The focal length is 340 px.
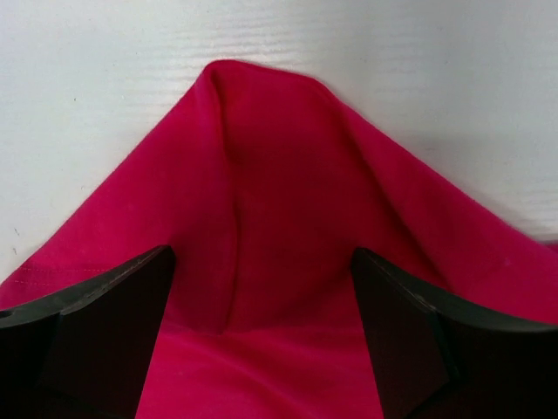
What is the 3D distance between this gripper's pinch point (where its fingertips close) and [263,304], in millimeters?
22

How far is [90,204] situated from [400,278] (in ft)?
0.444

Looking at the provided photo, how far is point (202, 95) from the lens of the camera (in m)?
0.127

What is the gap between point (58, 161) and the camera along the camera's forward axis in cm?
15.2

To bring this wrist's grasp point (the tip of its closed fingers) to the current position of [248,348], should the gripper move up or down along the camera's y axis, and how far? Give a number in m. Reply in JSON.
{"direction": "down", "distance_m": 0.048}

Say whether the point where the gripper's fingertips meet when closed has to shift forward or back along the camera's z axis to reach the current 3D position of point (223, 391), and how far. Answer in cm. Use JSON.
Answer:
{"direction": "forward", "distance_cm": 3.1}

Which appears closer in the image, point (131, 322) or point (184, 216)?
point (131, 322)

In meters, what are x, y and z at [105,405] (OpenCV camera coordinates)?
(-0.046, 0.052, 0.092)

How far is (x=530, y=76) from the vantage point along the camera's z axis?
11.5cm

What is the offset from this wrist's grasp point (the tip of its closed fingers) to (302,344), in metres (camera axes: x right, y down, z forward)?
(0.018, 0.044, 0.012)

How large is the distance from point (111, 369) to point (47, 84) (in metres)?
0.117

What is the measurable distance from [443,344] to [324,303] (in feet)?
0.263

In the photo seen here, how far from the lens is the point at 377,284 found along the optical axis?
0.116 m

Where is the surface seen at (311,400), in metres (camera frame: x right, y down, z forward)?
(0.018, 0.093, 0.170)

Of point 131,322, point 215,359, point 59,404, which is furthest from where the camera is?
point 215,359

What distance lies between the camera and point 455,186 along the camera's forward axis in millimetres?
132

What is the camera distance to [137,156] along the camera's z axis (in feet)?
0.469

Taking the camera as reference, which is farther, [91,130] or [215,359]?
[215,359]

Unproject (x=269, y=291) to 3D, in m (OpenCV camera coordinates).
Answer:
(-0.002, 0.033, 0.148)

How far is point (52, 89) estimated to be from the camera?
0.459 ft

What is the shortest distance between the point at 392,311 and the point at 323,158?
61 mm

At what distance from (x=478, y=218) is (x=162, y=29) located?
13.9 cm

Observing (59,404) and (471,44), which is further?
(471,44)

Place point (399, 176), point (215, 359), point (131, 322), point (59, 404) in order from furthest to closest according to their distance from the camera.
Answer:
point (215, 359) > point (399, 176) > point (131, 322) > point (59, 404)

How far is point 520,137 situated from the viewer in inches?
4.82

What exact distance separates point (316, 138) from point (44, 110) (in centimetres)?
11.7

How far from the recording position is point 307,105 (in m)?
0.125
